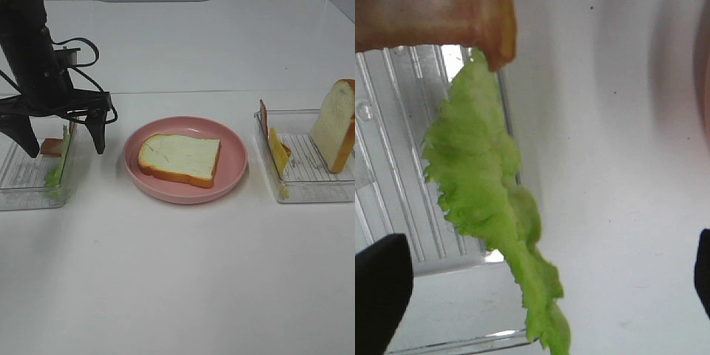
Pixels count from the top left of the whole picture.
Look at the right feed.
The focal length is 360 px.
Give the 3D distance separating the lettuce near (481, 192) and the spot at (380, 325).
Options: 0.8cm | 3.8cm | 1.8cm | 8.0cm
8.0cm
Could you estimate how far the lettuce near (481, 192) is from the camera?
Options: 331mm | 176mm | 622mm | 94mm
176mm
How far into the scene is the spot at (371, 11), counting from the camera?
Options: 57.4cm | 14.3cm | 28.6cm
14.3cm
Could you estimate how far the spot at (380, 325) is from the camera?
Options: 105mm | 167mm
105mm
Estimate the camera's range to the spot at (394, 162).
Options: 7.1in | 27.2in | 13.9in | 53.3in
7.1in
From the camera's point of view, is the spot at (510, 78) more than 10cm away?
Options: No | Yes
Yes
